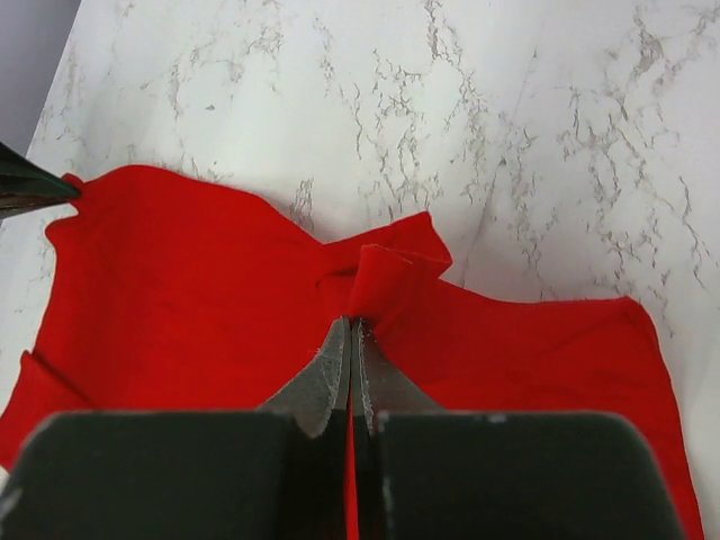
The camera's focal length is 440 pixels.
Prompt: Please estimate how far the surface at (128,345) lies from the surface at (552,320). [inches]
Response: 15.1

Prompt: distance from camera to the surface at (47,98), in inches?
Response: 22.3

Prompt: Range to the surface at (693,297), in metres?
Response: 0.256

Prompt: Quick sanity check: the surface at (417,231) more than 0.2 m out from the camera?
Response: Yes.

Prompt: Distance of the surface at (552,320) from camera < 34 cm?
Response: Yes.

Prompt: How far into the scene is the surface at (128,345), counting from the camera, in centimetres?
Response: 43.2

